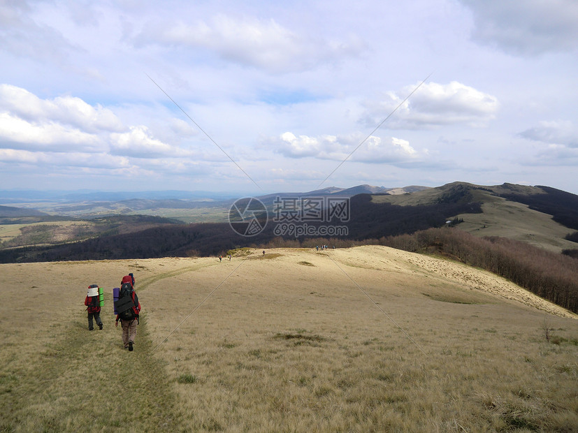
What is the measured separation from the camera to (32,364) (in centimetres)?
1085

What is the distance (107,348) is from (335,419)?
41.3ft

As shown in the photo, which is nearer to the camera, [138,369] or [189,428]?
[189,428]

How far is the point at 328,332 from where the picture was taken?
56.5 feet

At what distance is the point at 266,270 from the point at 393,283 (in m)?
23.5

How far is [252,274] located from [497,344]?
34034 mm

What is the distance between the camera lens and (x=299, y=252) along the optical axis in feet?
230

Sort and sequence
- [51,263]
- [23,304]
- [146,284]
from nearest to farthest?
[23,304]
[146,284]
[51,263]

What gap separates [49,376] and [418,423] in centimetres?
1319

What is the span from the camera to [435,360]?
11156 mm

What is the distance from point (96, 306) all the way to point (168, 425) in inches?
497

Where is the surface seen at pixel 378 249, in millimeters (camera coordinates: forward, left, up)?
(79688, -27515, -10211)

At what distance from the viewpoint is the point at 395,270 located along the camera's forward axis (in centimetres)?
6131

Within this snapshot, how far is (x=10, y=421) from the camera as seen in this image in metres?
7.15

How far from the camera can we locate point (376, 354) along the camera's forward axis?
1236 centimetres

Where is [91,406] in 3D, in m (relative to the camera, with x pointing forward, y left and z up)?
(8.08, 6.17, -5.92)

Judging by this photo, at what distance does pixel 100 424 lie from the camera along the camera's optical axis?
23.4 feet

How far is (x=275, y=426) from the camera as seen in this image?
6520mm

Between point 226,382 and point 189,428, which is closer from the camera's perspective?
point 189,428

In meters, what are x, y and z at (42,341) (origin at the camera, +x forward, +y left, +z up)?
(13.30, 12.63, -6.41)

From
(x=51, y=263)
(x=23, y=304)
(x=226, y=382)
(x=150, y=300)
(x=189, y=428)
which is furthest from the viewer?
(x=51, y=263)

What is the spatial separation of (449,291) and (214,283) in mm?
42227
